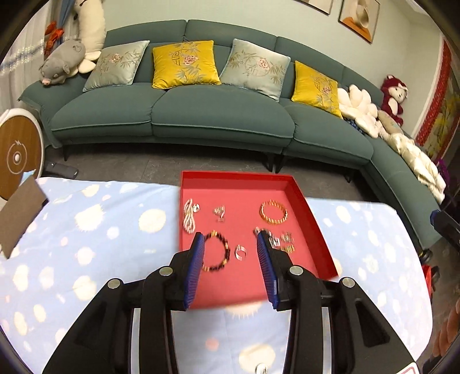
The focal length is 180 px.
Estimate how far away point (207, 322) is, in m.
0.201
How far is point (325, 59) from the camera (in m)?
1.060
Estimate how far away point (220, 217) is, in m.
0.331
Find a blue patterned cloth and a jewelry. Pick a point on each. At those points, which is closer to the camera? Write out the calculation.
Blue patterned cloth: pixel (96, 231), depth ≈ 25.1 cm
Jewelry: pixel (273, 203), depth ≈ 37.9 cm
Comparison: 25.1 < 37.9
Closer to the camera: blue patterned cloth
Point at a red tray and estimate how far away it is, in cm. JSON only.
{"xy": [238, 283], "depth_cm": 25.3}
